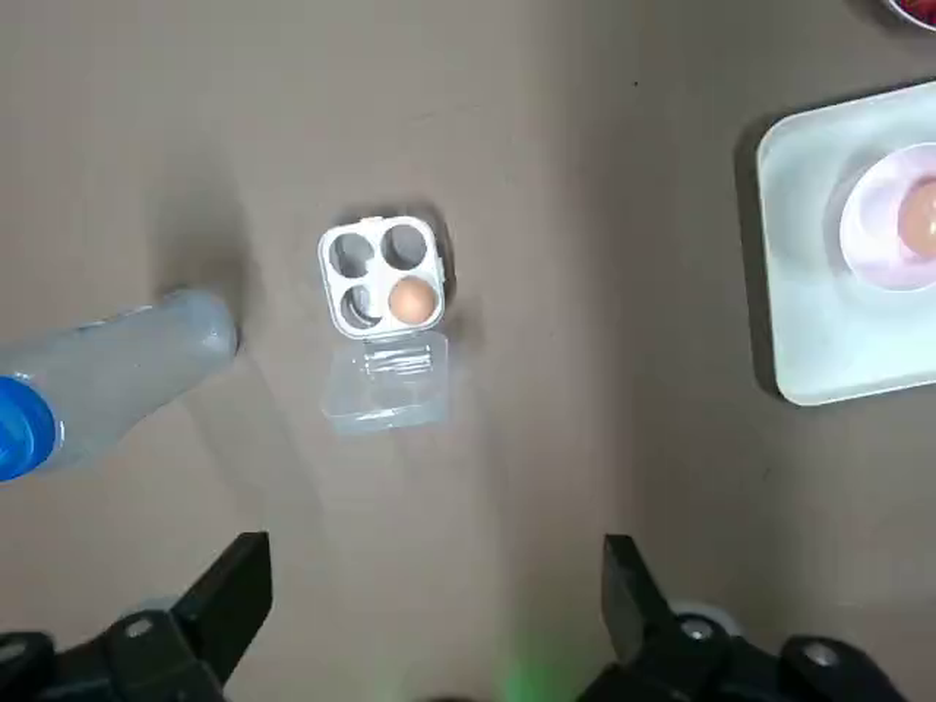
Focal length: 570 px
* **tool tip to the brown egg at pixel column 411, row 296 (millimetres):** 346
